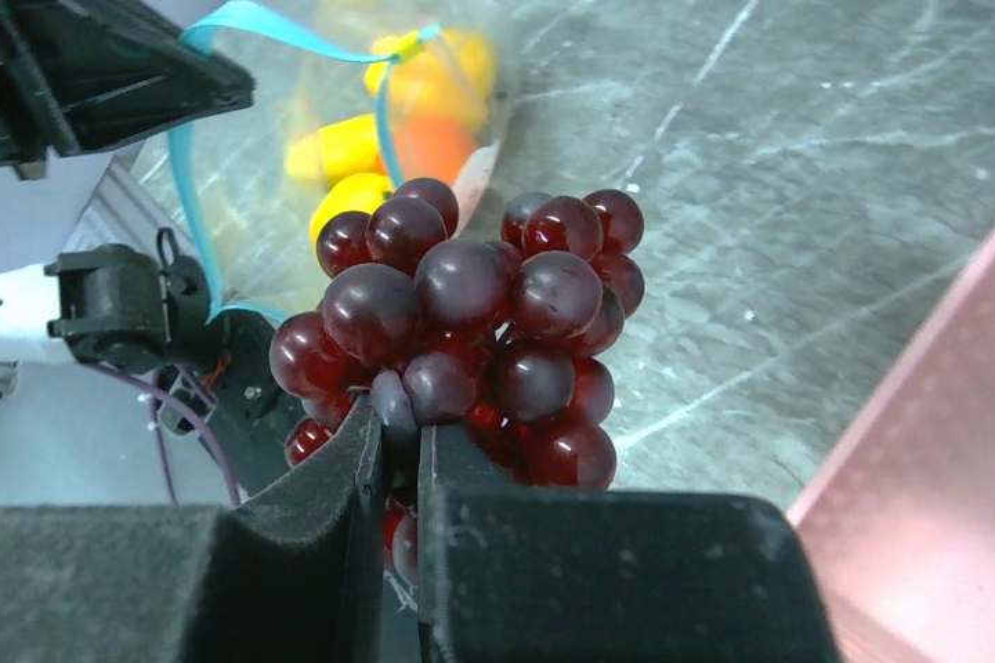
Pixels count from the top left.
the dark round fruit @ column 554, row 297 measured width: 1.9 cm
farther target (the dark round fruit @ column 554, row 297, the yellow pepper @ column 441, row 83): the yellow pepper
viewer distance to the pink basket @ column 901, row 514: 30.1 cm
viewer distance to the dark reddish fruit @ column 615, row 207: 16.0 cm
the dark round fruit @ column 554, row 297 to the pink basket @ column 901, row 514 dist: 29.4 cm
